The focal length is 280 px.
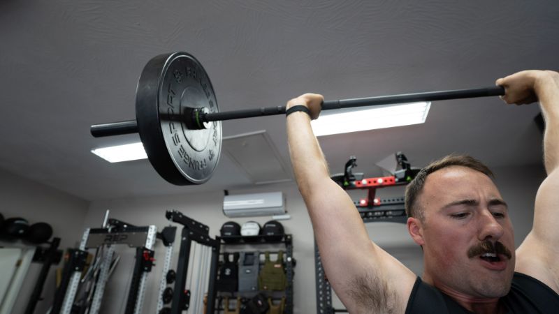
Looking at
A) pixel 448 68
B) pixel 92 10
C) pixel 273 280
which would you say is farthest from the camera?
pixel 273 280

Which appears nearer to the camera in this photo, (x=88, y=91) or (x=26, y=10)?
(x=26, y=10)

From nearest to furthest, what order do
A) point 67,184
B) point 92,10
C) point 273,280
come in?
1. point 92,10
2. point 273,280
3. point 67,184

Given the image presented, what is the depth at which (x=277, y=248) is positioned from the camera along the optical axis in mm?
3557

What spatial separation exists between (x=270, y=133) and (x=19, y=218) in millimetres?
3364

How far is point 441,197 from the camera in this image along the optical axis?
758 millimetres

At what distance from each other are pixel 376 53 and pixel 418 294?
1.47m

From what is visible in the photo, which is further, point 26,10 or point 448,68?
point 448,68

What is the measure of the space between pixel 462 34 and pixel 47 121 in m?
3.27

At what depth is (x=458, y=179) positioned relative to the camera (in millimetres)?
771

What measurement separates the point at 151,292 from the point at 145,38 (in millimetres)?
3399

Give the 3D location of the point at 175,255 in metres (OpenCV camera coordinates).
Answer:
(-1.47, 1.40, 4.00)

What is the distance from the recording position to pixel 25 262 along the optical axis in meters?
3.57

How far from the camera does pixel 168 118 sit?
0.87 m

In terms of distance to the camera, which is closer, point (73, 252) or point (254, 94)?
point (254, 94)

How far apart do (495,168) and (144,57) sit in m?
3.80

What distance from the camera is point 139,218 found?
4.41 metres

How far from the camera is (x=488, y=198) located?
2.38 ft

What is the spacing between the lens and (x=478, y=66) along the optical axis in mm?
1804

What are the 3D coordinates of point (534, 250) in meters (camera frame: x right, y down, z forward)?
(0.73, 0.27, 0.81)

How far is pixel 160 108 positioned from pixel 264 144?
2014 mm

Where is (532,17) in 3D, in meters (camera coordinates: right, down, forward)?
(1.33, -0.73, 1.48)

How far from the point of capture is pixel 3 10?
1514mm
